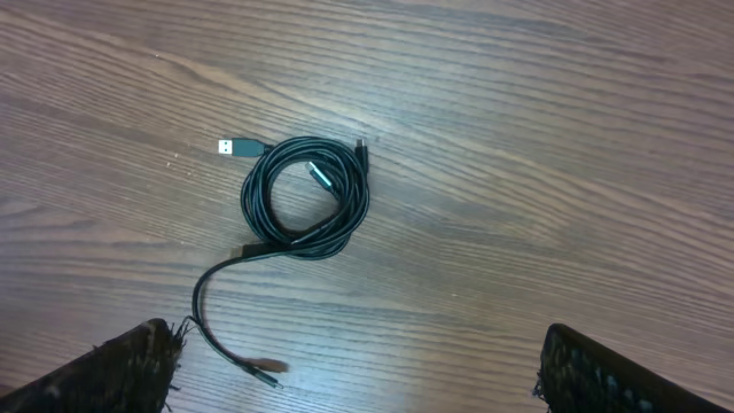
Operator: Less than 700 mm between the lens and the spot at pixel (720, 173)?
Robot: Yep
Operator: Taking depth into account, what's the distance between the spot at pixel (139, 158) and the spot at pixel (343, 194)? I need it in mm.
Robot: 187 mm
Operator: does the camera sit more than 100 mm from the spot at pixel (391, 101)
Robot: Yep
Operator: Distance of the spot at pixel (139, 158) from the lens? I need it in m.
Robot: 0.333 m
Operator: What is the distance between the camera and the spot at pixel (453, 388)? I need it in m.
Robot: 0.365 m
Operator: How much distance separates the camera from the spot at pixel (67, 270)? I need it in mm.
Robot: 345 mm
